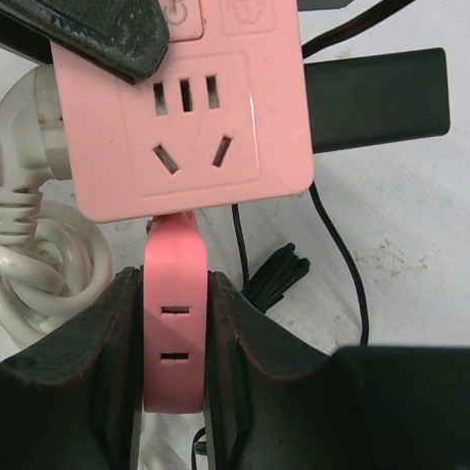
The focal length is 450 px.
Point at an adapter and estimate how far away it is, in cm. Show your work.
Pixel: (189, 140)
Opposite edges: (63, 109), (304, 78)
Apparent size = √((304 - 63)² + (109 - 78)²) = 243 px
Real size ≈ 5.9 cm
Distance from the camera = focal length × real size / apparent size = 450 × 5.9 / 243 = 10.9 cm
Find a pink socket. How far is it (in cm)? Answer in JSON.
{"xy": [177, 266], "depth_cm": 11.5}
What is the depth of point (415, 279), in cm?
23.6
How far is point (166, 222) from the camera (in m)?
0.123
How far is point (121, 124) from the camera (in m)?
0.107
